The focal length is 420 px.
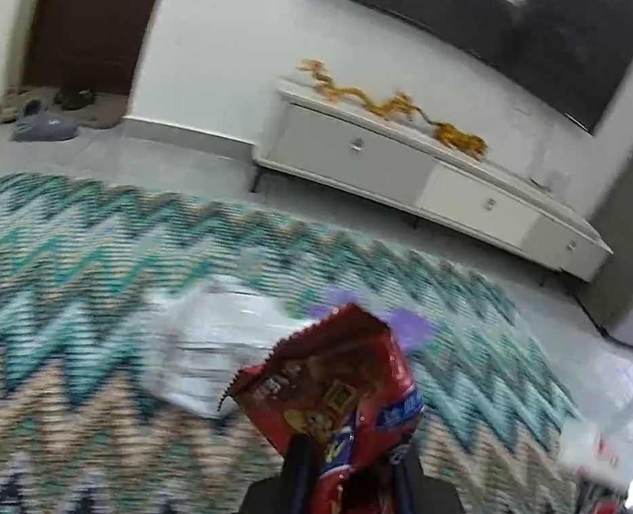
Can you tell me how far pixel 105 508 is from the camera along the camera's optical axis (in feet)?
0.49

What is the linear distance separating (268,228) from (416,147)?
50.56 inches

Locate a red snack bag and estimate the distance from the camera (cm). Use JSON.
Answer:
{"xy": [335, 396], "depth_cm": 9.5}

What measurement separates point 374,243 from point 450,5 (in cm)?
149.4

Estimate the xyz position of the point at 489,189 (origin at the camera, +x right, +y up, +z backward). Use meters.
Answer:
(0.722, 0.311, -1.666)

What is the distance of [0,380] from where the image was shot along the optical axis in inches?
7.05

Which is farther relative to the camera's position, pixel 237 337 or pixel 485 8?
pixel 485 8

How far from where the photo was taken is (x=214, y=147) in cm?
177.8

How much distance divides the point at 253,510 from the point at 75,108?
7.455 ft

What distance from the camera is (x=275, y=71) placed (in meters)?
1.61

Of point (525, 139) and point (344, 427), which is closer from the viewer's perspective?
point (344, 427)

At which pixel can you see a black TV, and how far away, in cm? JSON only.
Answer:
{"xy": [488, 1], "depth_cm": 141.3}

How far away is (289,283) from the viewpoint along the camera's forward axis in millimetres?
342

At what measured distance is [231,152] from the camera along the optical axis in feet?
5.88

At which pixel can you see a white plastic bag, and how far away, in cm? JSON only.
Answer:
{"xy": [202, 348], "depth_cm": 22.2}

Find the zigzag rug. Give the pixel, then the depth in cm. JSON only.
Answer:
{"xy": [19, 423], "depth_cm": 16.6}

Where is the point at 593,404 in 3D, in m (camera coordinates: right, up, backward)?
(1.052, -0.519, -1.261)

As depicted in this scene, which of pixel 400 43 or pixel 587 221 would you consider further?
pixel 587 221

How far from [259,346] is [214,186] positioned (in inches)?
55.12

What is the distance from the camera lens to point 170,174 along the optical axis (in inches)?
59.76

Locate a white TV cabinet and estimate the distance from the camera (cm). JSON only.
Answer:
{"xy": [427, 185], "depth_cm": 164.5}

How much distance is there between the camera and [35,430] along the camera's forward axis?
167 millimetres
